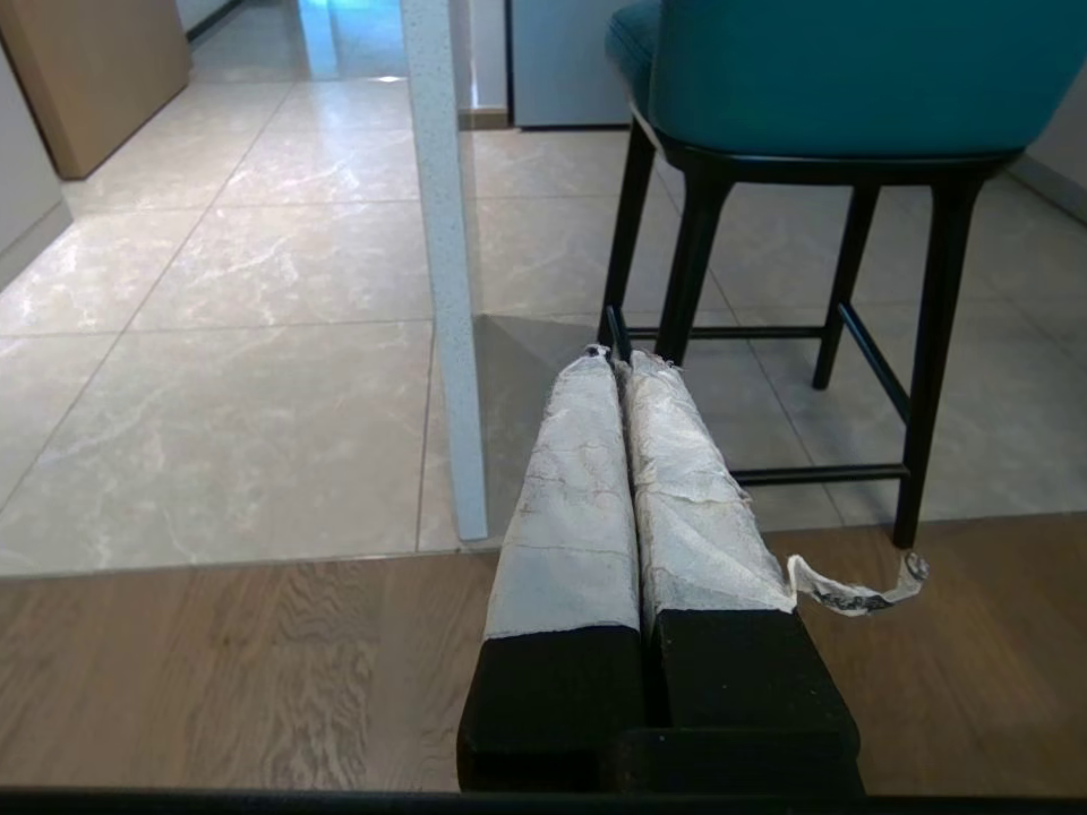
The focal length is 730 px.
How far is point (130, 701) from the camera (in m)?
0.866
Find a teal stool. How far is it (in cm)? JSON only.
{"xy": [863, 94], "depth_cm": 63.6}
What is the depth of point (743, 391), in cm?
134.9
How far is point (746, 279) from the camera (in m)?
1.693
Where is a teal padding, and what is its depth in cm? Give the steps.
Position in the image: (772, 77)
Edge pixels: (624, 78), (1073, 78)
Size in pixels = 1073 − 624 = 449 px
Real size ≈ 42.0 cm
Depth = focal length × real size ÷ size in pixels = 730 × 42.0 ÷ 449 = 68.3 cm
